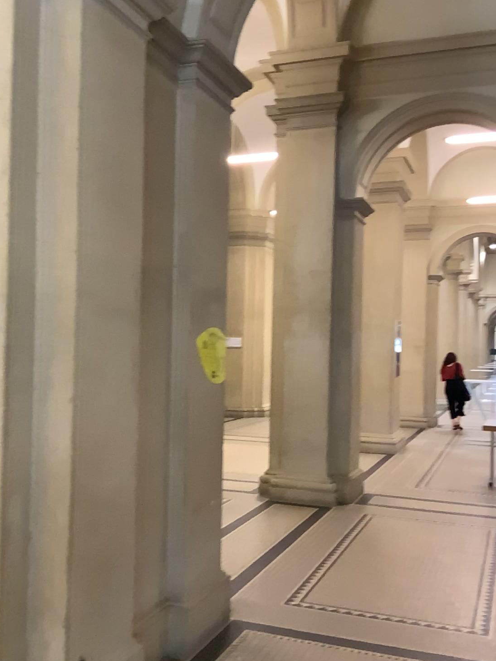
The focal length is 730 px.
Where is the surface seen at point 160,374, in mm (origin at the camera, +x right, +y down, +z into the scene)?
(-450, 225, 3742)

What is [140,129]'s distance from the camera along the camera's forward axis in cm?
347

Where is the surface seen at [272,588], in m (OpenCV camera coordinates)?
(0.16, 1.67, 4.68)

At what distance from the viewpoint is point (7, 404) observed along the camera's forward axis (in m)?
2.82

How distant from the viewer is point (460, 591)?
15.4ft

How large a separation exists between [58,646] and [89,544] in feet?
1.29

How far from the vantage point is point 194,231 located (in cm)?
393

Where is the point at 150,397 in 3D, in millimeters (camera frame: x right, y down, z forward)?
(-497, 344, 3693)

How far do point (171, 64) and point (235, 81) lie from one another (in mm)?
586

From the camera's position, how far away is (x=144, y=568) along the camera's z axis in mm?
3599

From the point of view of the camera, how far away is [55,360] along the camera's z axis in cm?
285

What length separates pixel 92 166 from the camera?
292 centimetres

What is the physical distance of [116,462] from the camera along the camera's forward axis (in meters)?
3.19

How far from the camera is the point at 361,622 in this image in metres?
4.19

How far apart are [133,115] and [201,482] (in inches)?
77.7

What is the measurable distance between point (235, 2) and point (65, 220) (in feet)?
6.62
